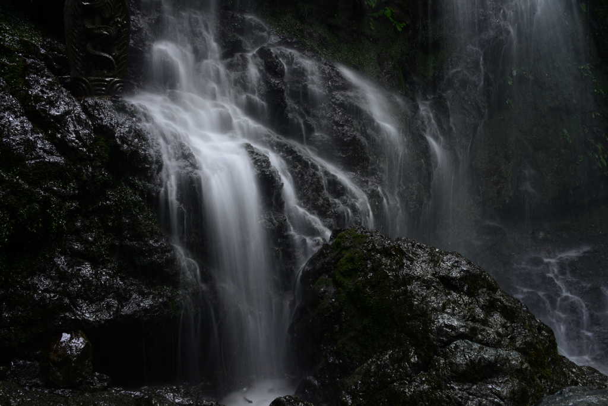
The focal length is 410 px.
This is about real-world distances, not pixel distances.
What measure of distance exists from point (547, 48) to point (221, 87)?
1022cm

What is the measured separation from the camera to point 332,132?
8.99 metres

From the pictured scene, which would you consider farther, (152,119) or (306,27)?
(306,27)

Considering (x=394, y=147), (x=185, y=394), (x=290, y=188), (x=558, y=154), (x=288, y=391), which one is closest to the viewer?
(x=185, y=394)

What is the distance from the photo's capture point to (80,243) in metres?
4.50

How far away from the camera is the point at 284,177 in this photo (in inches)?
277

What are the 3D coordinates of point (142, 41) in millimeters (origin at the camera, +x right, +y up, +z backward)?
(-3184, 3166, -8109)

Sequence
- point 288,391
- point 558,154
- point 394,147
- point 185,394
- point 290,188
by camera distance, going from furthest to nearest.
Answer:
point 558,154
point 394,147
point 290,188
point 288,391
point 185,394

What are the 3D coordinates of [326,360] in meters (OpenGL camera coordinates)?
(0.23, -1.65, -4.33)

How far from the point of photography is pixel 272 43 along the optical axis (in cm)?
965

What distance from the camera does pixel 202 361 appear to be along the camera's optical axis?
5.29 metres

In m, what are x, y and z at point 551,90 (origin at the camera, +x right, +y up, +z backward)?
(7.42, 3.36, -12.33)

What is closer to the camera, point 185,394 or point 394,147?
point 185,394

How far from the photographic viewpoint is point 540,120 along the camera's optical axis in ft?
39.8

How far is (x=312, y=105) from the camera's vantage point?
9.24 m

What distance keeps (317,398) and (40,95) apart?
15.2 feet

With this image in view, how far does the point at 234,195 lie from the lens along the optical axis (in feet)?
20.0

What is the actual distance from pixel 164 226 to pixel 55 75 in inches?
108

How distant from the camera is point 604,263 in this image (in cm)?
1079

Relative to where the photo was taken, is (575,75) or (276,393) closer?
(276,393)

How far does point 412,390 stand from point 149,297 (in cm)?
301

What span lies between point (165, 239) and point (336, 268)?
6.95 feet

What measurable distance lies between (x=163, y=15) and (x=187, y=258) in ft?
20.2
